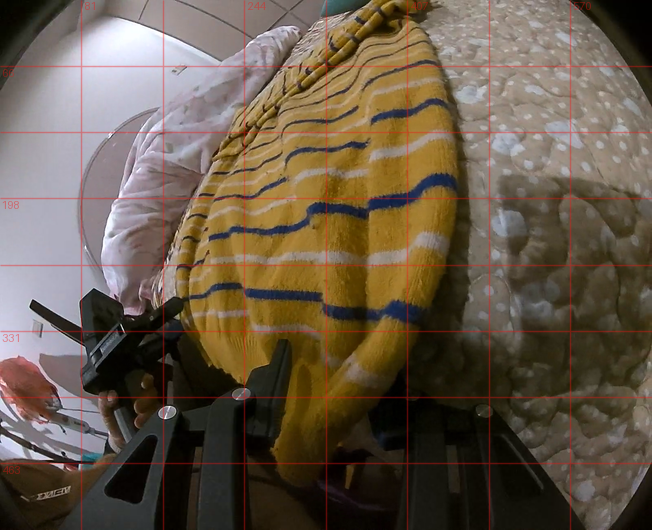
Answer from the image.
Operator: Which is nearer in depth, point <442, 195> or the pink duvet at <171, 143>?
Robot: point <442, 195>
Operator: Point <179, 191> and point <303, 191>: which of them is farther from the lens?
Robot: point <179, 191>
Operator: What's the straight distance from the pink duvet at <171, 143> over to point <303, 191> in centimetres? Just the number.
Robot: 75.7
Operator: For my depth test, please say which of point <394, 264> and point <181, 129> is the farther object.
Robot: point <181, 129>
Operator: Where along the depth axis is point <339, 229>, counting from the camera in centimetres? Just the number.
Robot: 10.0
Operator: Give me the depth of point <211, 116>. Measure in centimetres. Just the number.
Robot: 61.8
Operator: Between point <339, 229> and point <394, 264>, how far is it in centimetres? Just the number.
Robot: 2.8
